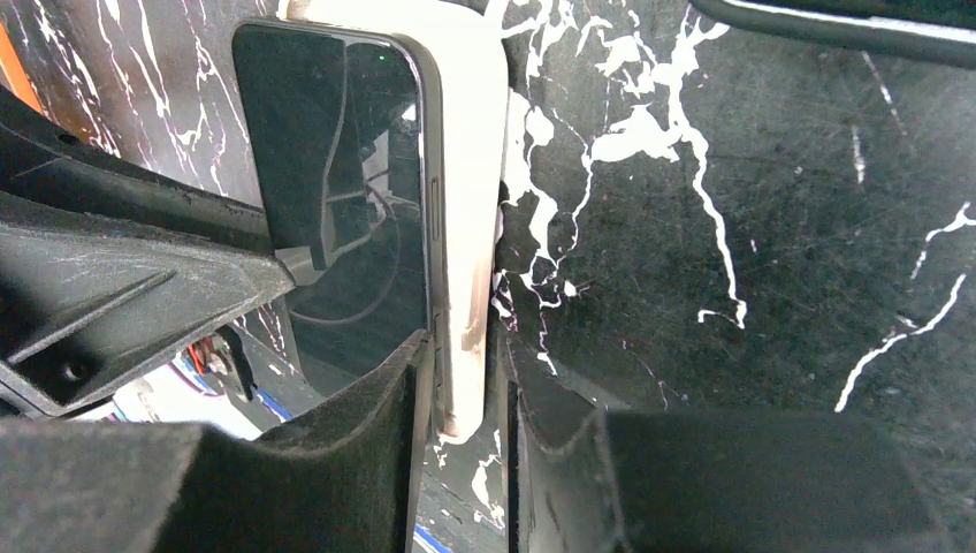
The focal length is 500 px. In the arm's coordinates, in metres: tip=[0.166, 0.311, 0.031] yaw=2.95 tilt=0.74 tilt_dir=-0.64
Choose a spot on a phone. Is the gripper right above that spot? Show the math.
Phone: pixel (378, 181)
Spot straight below the gripper: (477, 329)
Offset right in the picture: about -0.027 m
Offset up in the picture: about 0.044 m
Picture right, in the arm's axes = (cos(yaw), sin(yaw)) = (cos(2.95), sin(2.95)) = (-0.982, 0.190)
Picture up, in the arm's axes = (-sin(yaw), cos(yaw)) = (-0.190, -0.982)
Move = offset right * picture right + offset up * picture up = -0.027 * (-0.982, 0.190) + 0.044 * (-0.190, -0.982) = (0.018, -0.048) m
Target = tip + move = (0.166, 0.311) + (0.018, -0.048) = (0.184, 0.263) m
Length of the move = sqrt(0.018^2 + (-0.048)^2) = 0.051 m
Lined up (within 0.02 m)? 0.051 >= 0.02, so no
